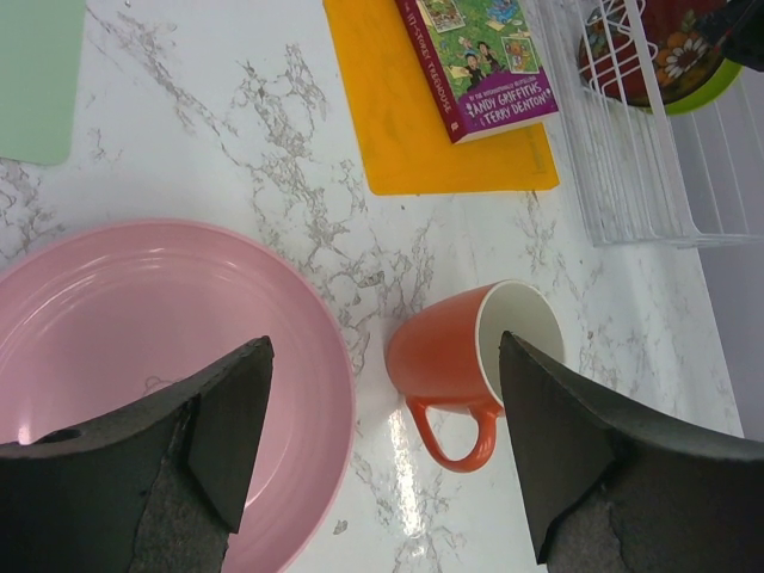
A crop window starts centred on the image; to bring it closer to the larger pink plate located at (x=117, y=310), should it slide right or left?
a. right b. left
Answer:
b
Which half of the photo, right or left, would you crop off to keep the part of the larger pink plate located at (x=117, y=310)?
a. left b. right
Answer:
b
